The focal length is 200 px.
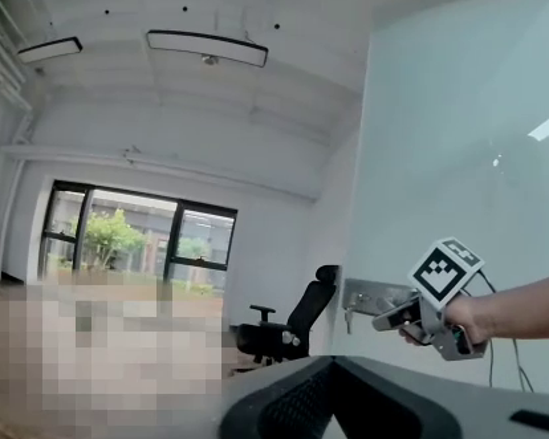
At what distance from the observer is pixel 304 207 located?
3070 mm

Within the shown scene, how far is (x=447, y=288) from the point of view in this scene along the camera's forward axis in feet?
0.594

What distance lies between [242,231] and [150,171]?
1736mm

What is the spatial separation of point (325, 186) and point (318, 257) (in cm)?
99.0

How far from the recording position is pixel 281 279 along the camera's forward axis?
9.338 ft

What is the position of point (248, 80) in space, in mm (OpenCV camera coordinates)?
(-429, -1907, 2625)

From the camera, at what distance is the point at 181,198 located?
10.187 feet

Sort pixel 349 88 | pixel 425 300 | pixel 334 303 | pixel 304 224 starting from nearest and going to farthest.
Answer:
pixel 425 300, pixel 334 303, pixel 349 88, pixel 304 224

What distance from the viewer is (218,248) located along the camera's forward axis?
10.373 feet

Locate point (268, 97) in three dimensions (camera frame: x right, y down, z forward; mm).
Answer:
(-153, -1784, 2848)

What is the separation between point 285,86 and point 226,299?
119.41 inches

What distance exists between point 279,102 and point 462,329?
3323 mm

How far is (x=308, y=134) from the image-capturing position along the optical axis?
3158 millimetres

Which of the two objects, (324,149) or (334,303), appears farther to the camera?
(324,149)

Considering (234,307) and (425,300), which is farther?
(234,307)

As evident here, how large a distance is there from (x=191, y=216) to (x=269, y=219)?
1257mm

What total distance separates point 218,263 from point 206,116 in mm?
2252

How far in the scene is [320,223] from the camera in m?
2.493

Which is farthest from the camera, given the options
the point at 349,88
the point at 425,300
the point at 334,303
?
the point at 349,88

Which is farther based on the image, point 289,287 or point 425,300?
point 289,287

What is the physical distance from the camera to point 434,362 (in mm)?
446

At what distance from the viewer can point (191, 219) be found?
3.218 meters

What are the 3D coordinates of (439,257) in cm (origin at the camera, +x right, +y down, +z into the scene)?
(22.1, 4.6, 20.7)
